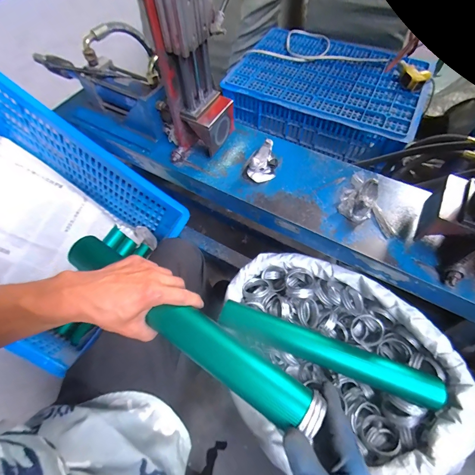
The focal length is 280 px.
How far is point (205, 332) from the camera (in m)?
0.33
